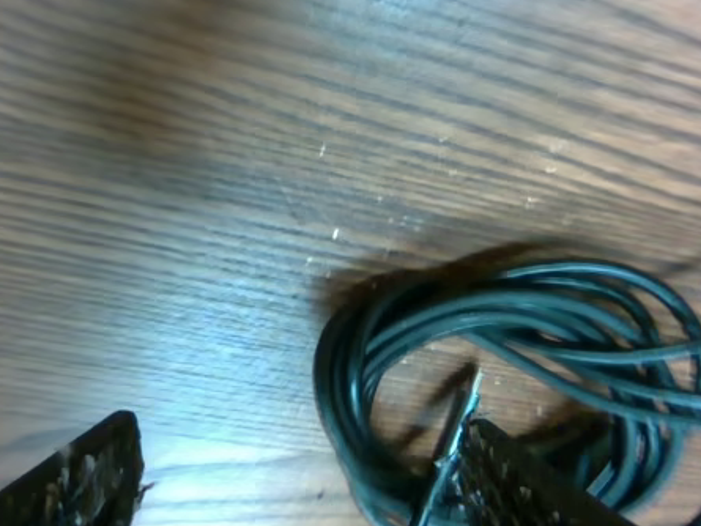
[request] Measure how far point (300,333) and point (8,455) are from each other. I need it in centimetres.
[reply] 10.3 cm.
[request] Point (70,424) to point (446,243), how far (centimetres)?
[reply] 12.7 cm.
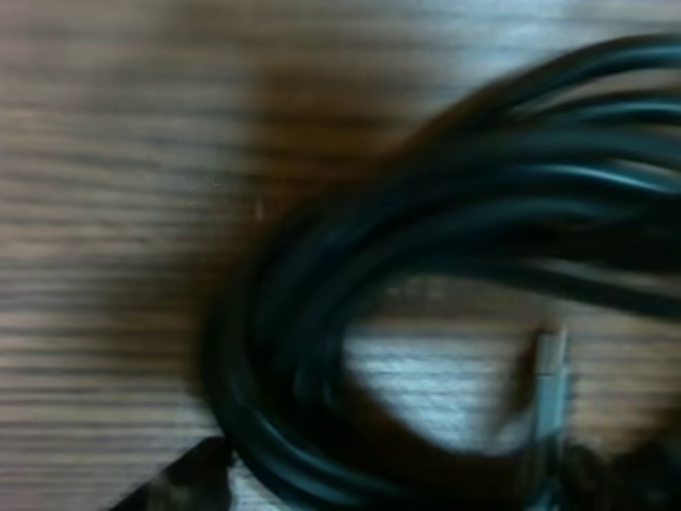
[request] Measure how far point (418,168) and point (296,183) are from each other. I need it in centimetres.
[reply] 2.1 cm.
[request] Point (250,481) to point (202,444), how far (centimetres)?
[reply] 3.0 cm.
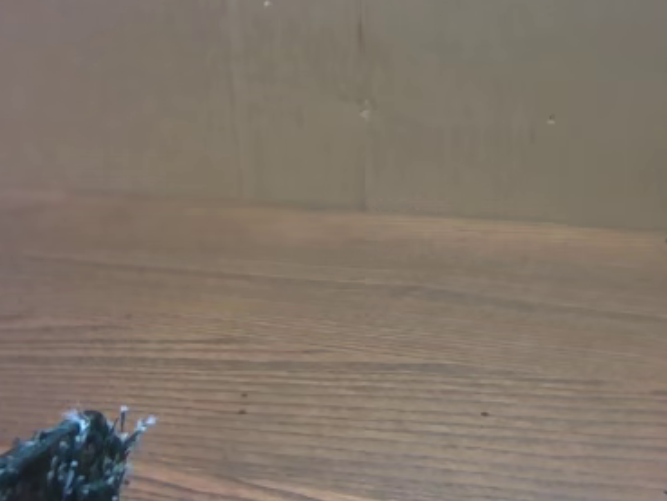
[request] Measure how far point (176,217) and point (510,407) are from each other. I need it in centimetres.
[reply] 44.0 cm.
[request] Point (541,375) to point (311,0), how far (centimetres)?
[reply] 42.2 cm.
